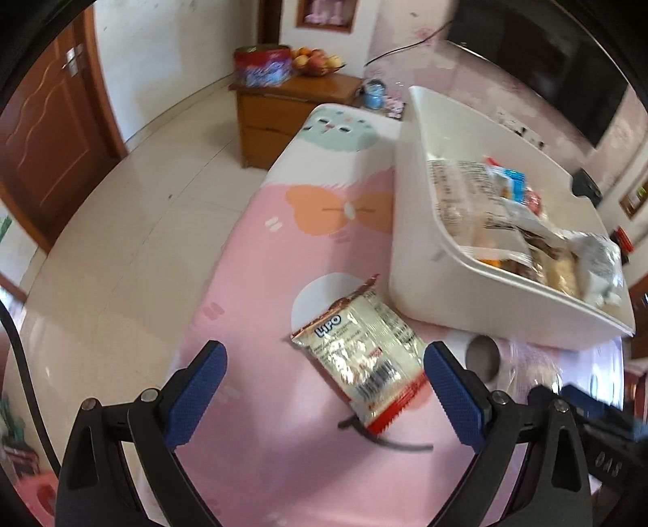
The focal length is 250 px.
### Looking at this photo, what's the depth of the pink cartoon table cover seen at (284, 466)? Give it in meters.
Along the camera's viewing axis, the pink cartoon table cover seen at (284, 466) is 0.112 meters out.

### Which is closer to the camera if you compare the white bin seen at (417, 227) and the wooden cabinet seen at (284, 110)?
Looking at the white bin seen at (417, 227) and the wooden cabinet seen at (284, 110), what sits nearer the lens is the white bin.

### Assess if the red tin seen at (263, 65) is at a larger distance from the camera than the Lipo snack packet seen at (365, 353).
Yes

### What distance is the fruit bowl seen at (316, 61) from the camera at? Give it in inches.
The z-distance from the camera to the fruit bowl seen at (316, 61) is 29.9 inches.

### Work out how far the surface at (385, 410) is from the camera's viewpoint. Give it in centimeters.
Looking through the camera, the surface at (385, 410) is about 12.8 centimeters away.

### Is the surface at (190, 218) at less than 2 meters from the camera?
Yes

